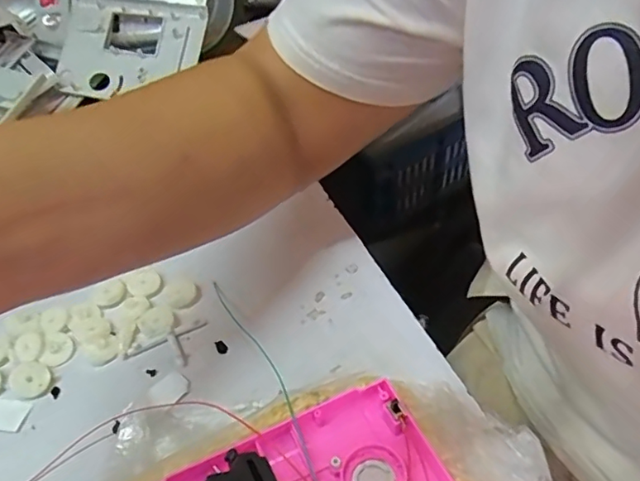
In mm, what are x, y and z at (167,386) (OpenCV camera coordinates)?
(-95, 91, 339)

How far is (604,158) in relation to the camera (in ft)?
0.75

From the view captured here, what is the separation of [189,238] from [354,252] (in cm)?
15.7

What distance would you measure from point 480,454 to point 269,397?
0.417ft

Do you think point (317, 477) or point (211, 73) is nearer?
point (317, 477)

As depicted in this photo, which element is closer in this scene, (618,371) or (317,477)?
(618,371)

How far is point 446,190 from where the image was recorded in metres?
1.09

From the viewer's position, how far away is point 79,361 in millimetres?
358

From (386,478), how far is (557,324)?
0.11 metres

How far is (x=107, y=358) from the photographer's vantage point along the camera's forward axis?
0.36m

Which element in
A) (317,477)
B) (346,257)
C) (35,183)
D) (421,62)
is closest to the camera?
(35,183)

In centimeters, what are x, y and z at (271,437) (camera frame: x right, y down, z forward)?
(-2.4, 9.8, 27.0)

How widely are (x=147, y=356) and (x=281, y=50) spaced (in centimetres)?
20.8

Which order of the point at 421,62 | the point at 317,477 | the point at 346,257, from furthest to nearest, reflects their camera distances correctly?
the point at 346,257
the point at 421,62
the point at 317,477

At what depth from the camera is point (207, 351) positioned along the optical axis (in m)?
0.36

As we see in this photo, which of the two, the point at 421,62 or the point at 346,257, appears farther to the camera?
the point at 346,257

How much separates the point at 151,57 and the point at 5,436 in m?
0.41

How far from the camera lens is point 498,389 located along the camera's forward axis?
0.38 meters

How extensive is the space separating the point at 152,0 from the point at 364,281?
0.41 metres

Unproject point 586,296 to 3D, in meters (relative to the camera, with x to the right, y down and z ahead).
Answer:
(0.108, 0.023, 0.225)

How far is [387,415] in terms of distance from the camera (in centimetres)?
27.7

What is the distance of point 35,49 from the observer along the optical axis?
0.62 m

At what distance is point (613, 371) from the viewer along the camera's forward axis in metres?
0.24
